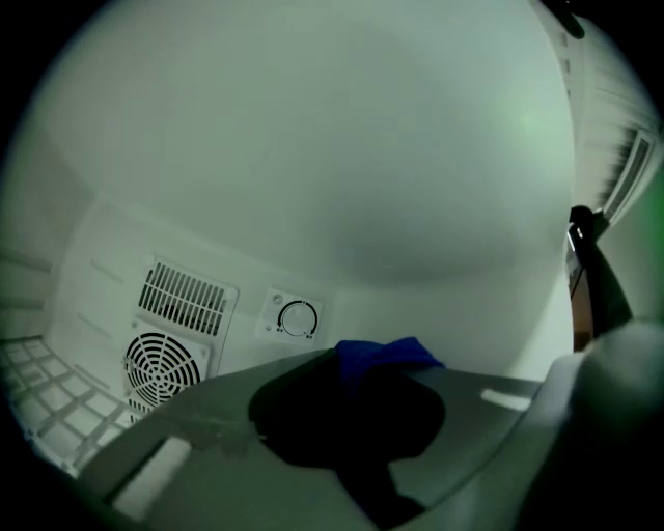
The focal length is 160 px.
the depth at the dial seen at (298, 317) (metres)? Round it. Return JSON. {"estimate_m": 0.17}
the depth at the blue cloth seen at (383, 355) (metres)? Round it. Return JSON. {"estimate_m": 0.07}
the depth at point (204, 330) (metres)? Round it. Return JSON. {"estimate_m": 0.12}
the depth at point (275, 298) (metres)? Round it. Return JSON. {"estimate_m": 0.16}
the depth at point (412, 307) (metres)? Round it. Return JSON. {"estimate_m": 0.12}
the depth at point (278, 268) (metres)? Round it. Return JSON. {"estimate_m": 0.16}
